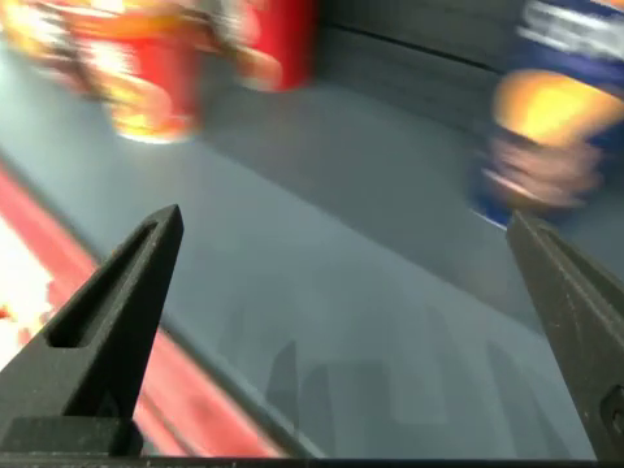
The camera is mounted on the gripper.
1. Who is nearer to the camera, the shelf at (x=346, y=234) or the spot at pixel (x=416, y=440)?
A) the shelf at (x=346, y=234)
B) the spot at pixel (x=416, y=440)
B
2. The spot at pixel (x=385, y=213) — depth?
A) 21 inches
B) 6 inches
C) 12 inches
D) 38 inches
C
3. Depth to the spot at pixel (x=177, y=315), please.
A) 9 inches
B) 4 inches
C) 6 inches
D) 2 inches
A
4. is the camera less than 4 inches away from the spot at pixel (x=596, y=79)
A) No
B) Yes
A
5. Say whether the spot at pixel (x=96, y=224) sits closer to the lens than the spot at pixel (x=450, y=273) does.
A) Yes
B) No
B
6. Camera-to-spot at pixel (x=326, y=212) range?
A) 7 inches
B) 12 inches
B
